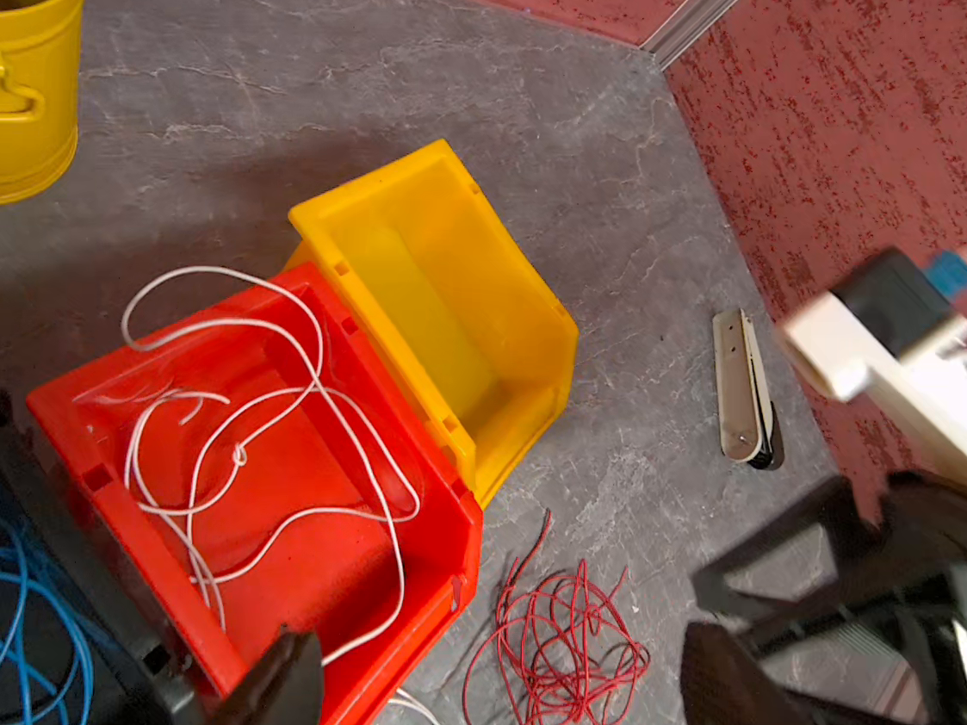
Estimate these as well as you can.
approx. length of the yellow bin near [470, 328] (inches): 7.4
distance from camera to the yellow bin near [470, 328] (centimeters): 40.8
